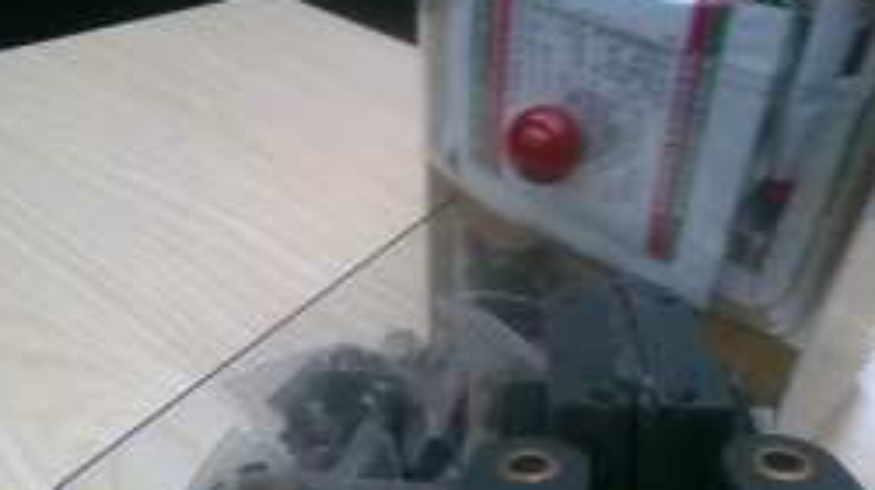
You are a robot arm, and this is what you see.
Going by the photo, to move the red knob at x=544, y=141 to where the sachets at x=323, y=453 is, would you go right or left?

Left.

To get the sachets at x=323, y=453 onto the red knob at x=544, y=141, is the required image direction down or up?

Up.

